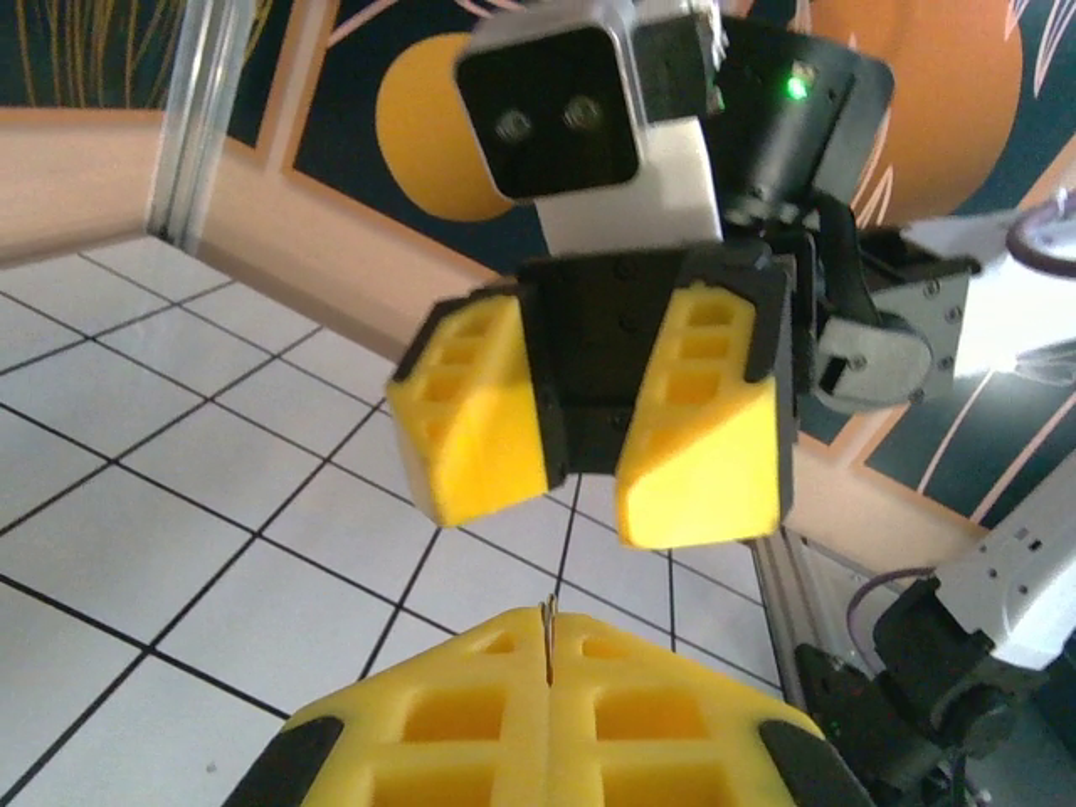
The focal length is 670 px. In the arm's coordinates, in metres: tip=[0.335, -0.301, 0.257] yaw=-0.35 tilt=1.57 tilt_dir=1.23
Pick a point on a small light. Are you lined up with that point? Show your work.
Small light: at (797, 88)
Spot straight below the gripper: below the image
Gap right in the image: about 0.046 m
Gap up in the image: about 0.170 m
Image right, in the arm's axes = (cos(yaw), sin(yaw)) = (cos(-0.35), sin(-0.35)) = (0.939, -0.343)
Image up, in the arm's axes = (-sin(yaw), cos(yaw)) = (0.343, 0.939)
Move = gap right * image right + gap up * image up = 0.046 * (0.939, -0.343) + 0.170 * (0.343, 0.939) = (0.102, 0.144) m
Goal = tip + move = (0.335, -0.301) + (0.102, 0.144) = (0.437, -0.157) m
Length of the move = sqrt(0.102^2 + 0.144^2) = 0.176 m
Lined up (within 0.02 m)? 0.176 >= 0.02, so no
